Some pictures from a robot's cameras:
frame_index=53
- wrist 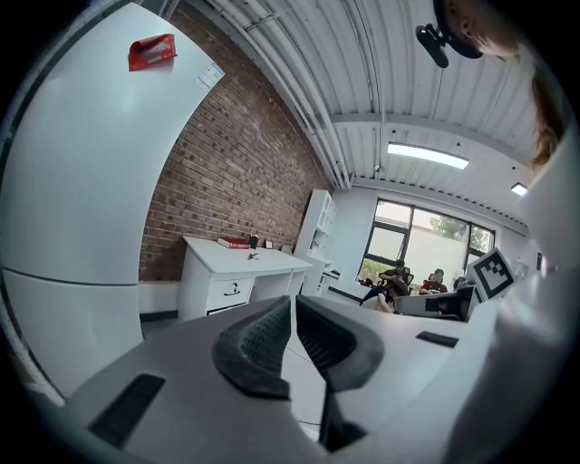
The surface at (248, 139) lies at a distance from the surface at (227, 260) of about 1.10 m.
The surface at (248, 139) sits 1.11 m from the camera.
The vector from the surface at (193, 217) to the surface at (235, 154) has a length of 0.64 m.
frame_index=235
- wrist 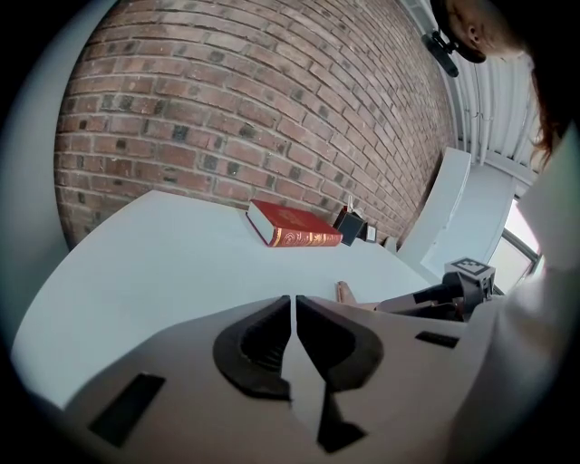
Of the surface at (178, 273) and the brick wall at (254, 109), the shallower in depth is the surface at (178, 273).
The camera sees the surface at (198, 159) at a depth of 0.30 m.
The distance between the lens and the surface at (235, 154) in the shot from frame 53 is 1.06 m.
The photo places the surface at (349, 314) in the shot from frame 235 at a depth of 0.07 m.
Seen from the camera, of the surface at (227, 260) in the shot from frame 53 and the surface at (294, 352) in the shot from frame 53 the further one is the surface at (294, 352) in the shot from frame 53.
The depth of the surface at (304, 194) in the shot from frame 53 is 2.19 m.
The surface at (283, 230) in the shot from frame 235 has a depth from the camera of 0.27 m.
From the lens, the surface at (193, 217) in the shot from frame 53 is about 0.92 m away.
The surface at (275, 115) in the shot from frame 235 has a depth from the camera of 0.32 m.
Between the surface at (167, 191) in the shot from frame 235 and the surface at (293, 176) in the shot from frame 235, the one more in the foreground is the surface at (167, 191) in the shot from frame 235.
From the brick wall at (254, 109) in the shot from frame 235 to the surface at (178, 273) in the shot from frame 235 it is 0.41 m.
